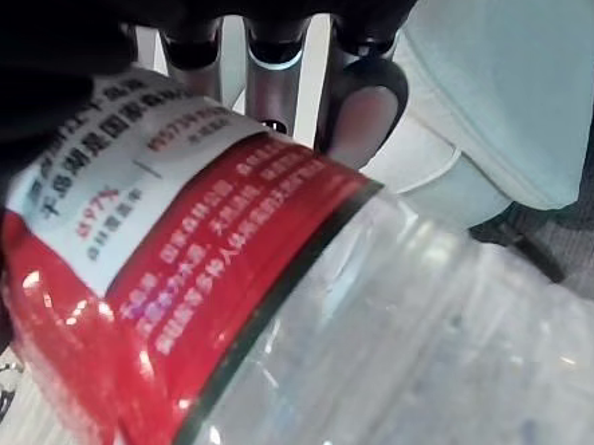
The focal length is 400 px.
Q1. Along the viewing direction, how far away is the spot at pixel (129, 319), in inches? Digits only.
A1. 2.5

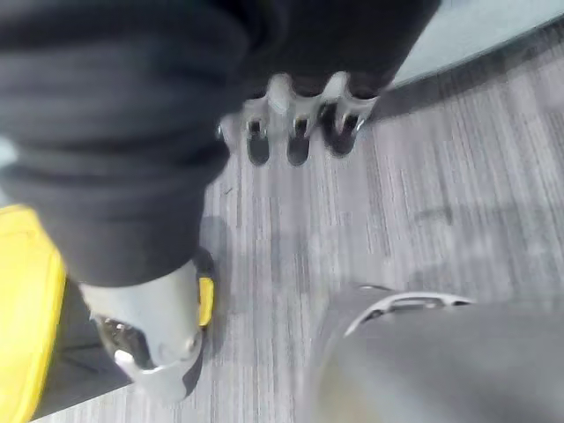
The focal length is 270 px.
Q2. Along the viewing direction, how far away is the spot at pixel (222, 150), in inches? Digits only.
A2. 2.4

